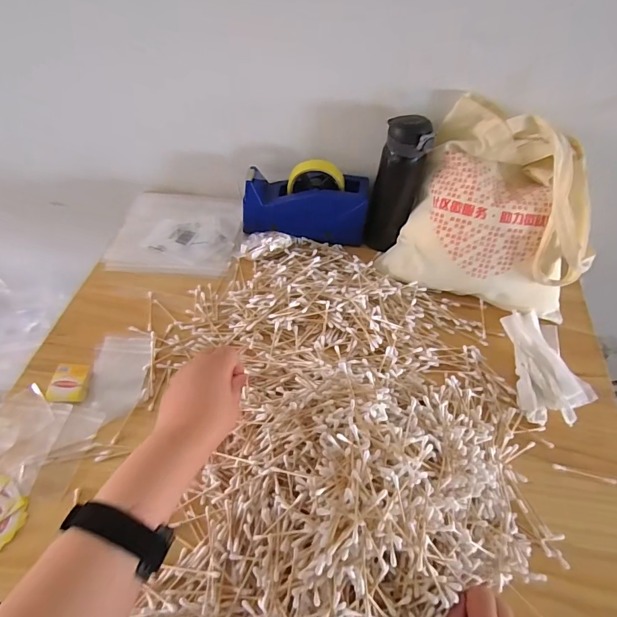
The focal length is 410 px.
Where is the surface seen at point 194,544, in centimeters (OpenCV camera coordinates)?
(-11.7, 24.2, 42.0)

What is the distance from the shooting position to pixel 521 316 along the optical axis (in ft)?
1.980

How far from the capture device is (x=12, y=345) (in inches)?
40.61

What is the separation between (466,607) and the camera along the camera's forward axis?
14.72 inches

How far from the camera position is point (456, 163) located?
0.561m

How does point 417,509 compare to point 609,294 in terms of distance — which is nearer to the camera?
point 417,509

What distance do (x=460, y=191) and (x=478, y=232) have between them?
0.061 m

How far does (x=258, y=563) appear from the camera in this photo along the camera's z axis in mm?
393

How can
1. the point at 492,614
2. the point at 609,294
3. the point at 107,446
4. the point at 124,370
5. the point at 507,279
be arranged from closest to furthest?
1. the point at 492,614
2. the point at 107,446
3. the point at 124,370
4. the point at 507,279
5. the point at 609,294

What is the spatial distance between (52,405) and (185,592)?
10.74 inches

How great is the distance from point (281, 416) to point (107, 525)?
0.656ft

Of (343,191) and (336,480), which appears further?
(343,191)

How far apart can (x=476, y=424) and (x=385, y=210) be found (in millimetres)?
342

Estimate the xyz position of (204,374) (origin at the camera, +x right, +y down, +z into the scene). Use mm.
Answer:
(-97, 62, 383)

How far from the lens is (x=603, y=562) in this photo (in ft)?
1.463

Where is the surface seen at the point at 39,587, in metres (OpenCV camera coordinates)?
(-0.164, 0.170, 0.250)

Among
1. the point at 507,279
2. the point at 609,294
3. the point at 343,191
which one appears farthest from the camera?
the point at 609,294

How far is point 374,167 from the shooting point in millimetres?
645

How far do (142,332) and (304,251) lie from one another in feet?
0.910

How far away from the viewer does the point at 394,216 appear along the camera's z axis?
654 millimetres

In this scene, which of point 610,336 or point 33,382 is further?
point 610,336

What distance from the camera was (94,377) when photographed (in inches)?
20.70

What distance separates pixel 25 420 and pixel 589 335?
0.777 meters
